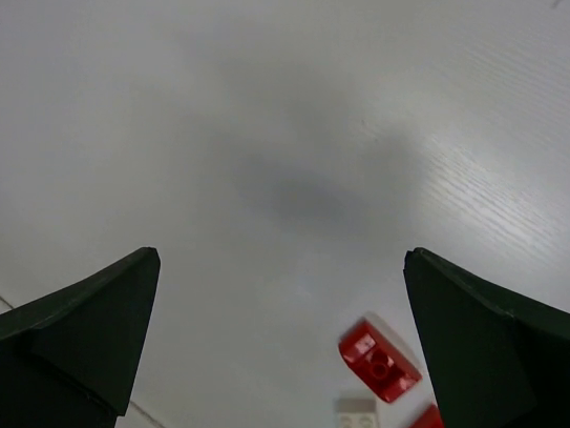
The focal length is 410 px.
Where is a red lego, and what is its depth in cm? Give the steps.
Pixel: (370, 354)
Endpoints: (361, 378), (392, 347)
Size in pixels = √((392 - 361)² + (378 - 347)²) = 44 px
Actual size ≈ 3.5 cm
Depth = focal length · actual size / size in pixels = 410 · 3.5 / 44 = 32.6 cm
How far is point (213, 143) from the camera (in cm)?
34.9
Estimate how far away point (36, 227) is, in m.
0.40
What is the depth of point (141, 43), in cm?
35.5
